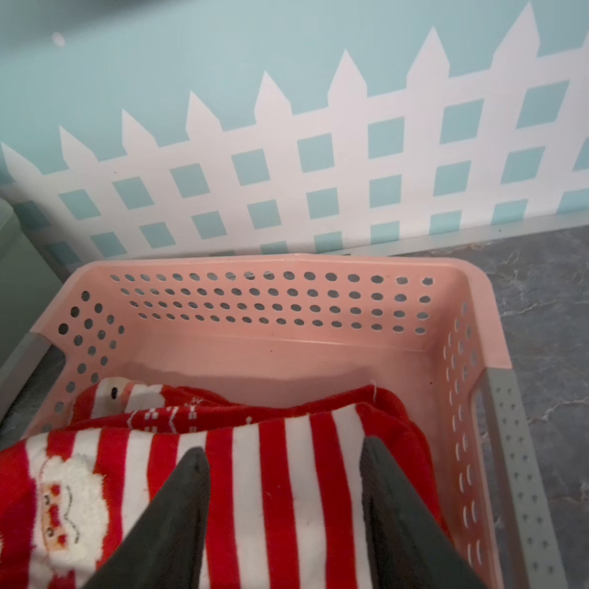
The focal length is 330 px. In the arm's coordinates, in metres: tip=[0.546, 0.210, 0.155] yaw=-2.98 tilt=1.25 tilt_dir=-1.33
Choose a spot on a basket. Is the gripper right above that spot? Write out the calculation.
Basket: at (271, 330)
Where the gripper would land: (324, 541)
Gap right in the picture ≈ -0.035 m
Gap up in the picture ≈ 0.142 m
Picture right, in the arm's axes = (cos(yaw), sin(yaw)) = (cos(-2.98), sin(-2.98)) = (-0.987, -0.161)
Picture up, in the arm's axes = (-sin(yaw), cos(yaw)) = (0.161, -0.987)
Move = gap right × picture right + gap up × picture up = -0.035 × (-0.987, -0.161) + 0.142 × (0.161, -0.987) = (0.057, -0.135) m
Target = tip + move = (0.546, 0.210) + (0.057, -0.135) = (0.603, 0.075) m
Length of the move = √(0.057² + (-0.135)²) = 0.147 m
Lined up (within 0.02 m)? 0.147 ≥ 0.02, so no
